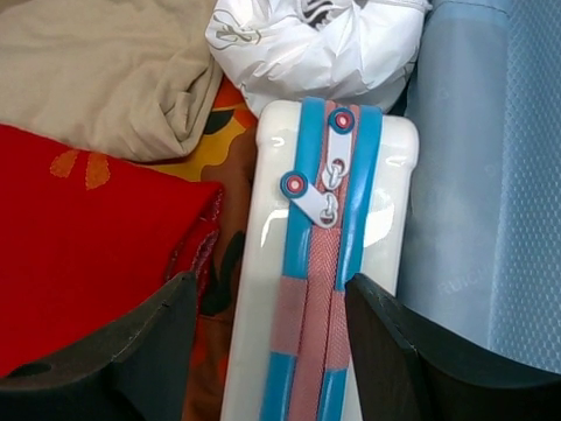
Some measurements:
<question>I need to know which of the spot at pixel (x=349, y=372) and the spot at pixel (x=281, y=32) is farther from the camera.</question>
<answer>Of the spot at pixel (x=349, y=372) and the spot at pixel (x=281, y=32), the camera is farther from the spot at pixel (x=281, y=32).</answer>
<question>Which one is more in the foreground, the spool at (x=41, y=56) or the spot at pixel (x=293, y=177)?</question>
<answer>This image doesn't seem to have a spool in it.</answer>
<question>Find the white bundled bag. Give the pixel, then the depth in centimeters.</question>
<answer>(x=317, y=12), 27.2 cm</answer>
